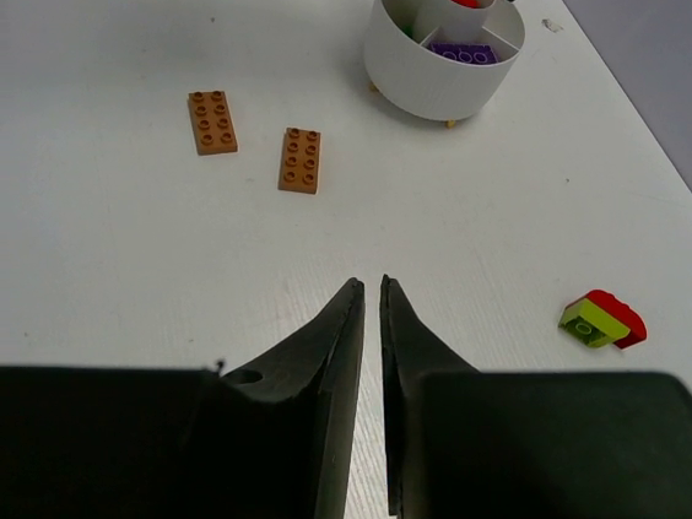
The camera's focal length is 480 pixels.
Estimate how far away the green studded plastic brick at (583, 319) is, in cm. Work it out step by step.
Actual size ≈ 4.5 cm
Opposite edges: (567, 308), (613, 340)
Apparent size = √((613 − 567)² + (340 − 308)²) = 56 px
Depth = focal length × actual size ÷ apparent size = 480 × 4.5 ÷ 56 = 38.6 cm
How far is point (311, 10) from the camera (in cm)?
53.8
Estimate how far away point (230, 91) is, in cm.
45.4
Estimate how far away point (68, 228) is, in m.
0.354
